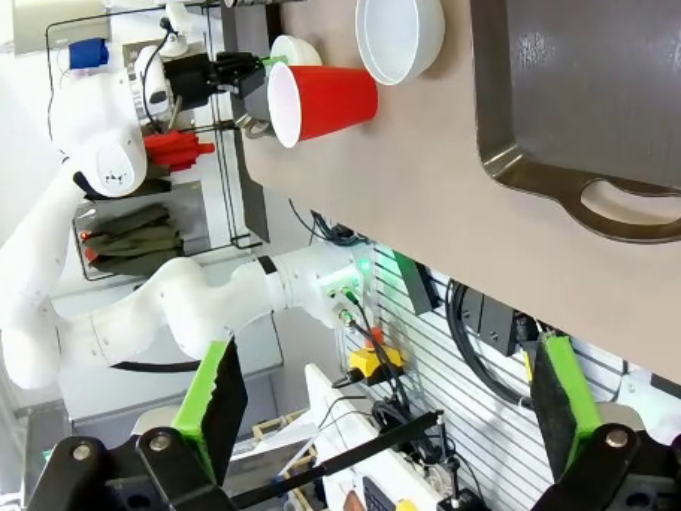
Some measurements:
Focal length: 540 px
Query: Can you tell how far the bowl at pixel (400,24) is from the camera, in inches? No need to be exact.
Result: about 21 in
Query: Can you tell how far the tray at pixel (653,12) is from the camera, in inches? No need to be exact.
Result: about 12 in
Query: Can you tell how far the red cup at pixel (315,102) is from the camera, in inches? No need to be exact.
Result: about 22 in
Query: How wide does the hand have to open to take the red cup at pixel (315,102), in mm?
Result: about 77 mm
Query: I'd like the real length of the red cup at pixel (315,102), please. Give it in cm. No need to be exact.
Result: about 13 cm
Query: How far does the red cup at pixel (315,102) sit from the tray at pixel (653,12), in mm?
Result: about 364 mm
